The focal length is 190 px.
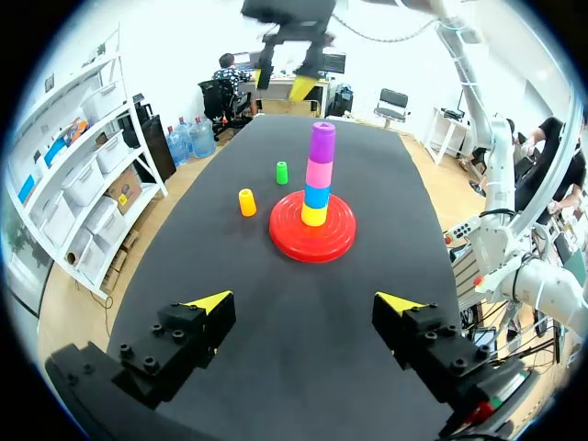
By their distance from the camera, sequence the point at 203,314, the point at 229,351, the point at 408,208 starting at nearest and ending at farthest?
the point at 203,314 → the point at 229,351 → the point at 408,208

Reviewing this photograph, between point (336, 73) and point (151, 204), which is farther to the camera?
point (336, 73)

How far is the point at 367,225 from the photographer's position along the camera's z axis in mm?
401

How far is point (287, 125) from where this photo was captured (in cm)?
73.7

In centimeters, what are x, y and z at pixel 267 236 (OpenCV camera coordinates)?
(-6.9, 2.3, 37.3)

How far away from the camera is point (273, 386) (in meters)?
0.20

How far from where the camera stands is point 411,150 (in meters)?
2.11

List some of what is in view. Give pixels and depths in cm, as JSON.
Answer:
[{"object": "orange cylinder", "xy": [246, 202], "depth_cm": 38.0}]

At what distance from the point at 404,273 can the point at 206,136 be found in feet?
6.96

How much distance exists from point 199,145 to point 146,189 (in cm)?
75.8

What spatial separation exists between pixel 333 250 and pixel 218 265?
0.694ft

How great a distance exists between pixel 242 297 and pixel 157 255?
0.716 feet

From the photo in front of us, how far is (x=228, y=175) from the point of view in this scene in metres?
0.50

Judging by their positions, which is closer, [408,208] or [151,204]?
[408,208]

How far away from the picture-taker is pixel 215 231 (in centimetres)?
37.5

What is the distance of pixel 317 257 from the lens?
1.082ft

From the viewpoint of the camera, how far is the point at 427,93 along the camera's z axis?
5.956ft

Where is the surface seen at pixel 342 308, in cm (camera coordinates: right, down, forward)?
(6.3, 13.4, 28.7)
